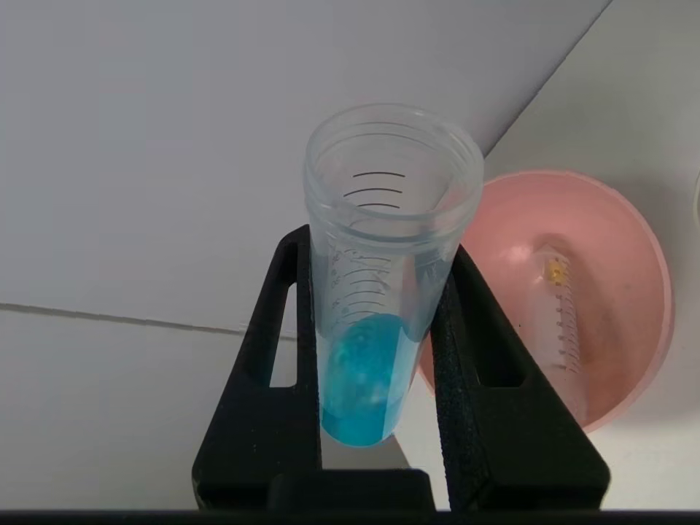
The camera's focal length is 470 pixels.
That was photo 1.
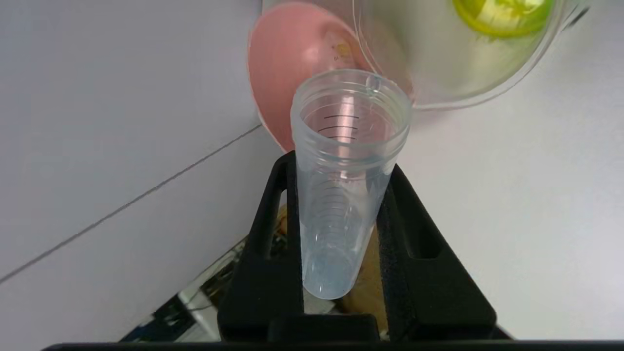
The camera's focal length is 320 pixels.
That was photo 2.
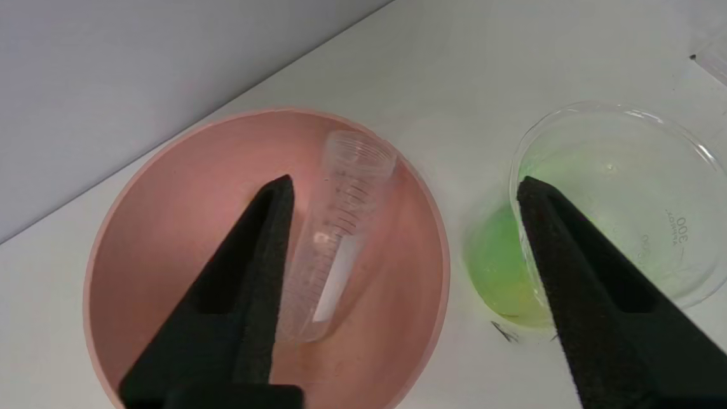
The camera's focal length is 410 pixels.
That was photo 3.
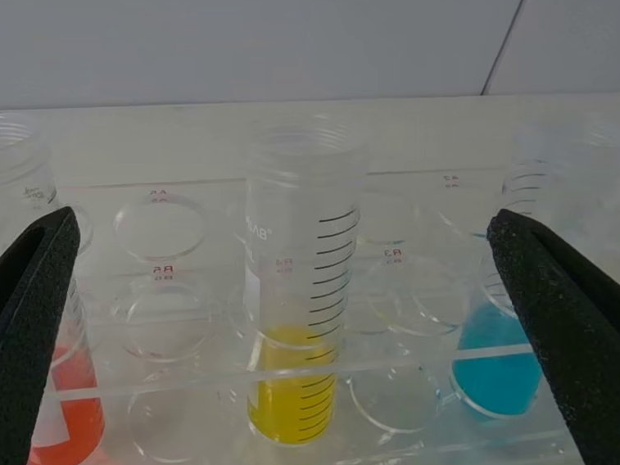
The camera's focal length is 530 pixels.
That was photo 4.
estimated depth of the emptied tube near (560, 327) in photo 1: 0.286 m
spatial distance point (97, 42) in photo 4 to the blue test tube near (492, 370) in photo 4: 0.275 m
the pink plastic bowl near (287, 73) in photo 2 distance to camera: 0.299 m
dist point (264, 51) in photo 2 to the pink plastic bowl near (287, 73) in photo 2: 0.034 m
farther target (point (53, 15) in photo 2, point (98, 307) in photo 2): point (98, 307) in photo 2
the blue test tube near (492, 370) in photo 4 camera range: 0.201 m
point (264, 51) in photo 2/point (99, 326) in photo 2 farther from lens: point (99, 326) in photo 2
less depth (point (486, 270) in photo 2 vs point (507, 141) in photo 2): point (507, 141) in photo 2
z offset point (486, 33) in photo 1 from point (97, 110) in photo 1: 0.072 m
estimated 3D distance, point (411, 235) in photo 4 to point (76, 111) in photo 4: 0.223 m
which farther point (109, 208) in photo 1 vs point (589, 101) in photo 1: point (589, 101) in photo 1
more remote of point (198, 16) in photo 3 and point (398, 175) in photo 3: point (198, 16) in photo 3
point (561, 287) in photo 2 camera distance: 0.273 m
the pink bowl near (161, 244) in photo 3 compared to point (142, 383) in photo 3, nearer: point (142, 383) in photo 3
